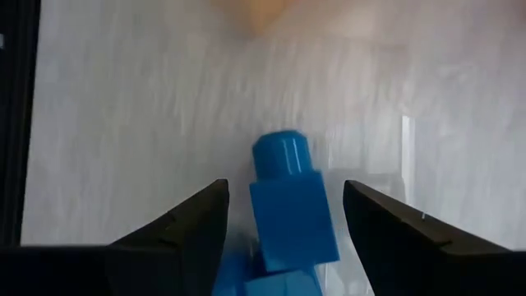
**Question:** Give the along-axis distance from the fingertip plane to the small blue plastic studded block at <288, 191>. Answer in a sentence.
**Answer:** For the fingertips to be even with the small blue plastic studded block at <288, 191>, the arm must advance 0.005 metres.

